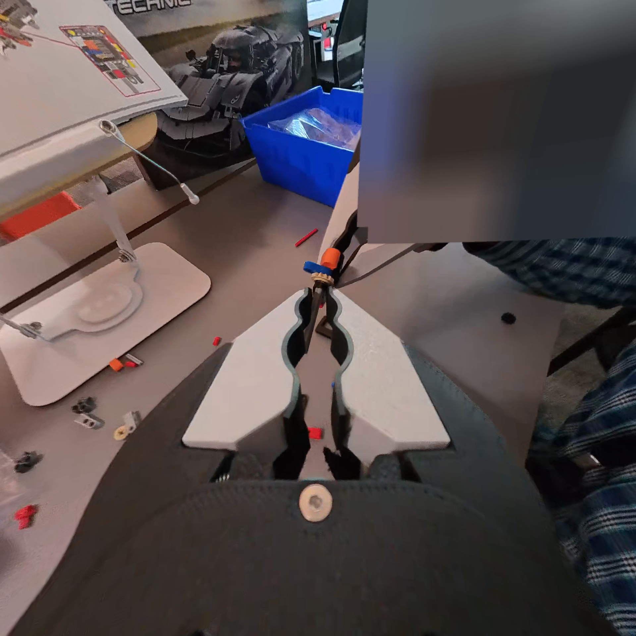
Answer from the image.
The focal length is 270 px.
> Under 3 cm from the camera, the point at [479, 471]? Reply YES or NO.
NO.
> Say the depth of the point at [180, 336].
31.4 cm.
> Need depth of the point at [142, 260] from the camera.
39.6 cm.
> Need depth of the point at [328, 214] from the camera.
44.6 cm.
